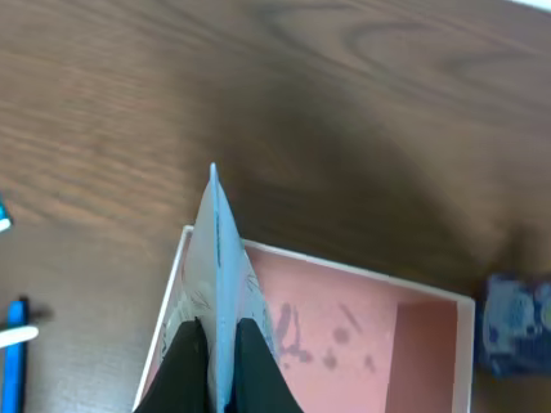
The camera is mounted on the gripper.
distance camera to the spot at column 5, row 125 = 31.9 centimetres
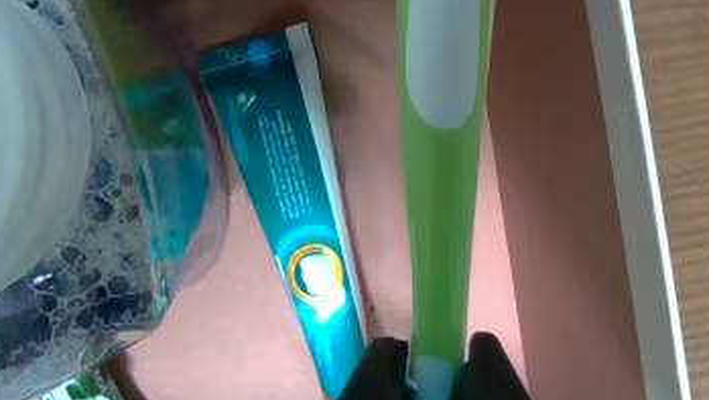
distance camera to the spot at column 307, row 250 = 17.9 centimetres
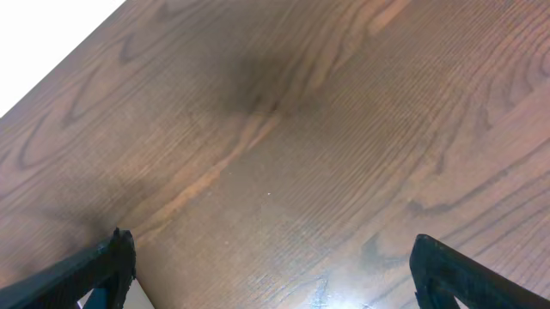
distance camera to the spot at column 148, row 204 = 38.7 centimetres
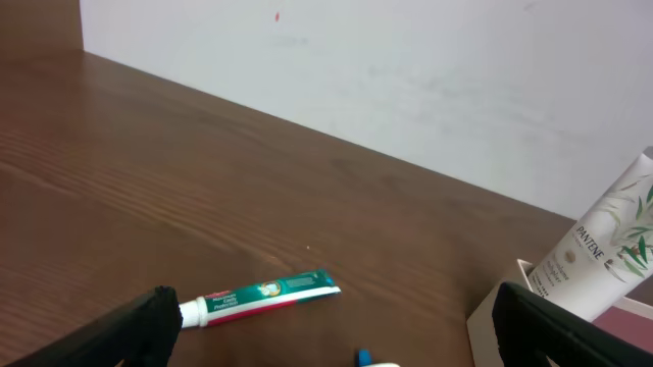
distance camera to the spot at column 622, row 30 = 46.1 centimetres
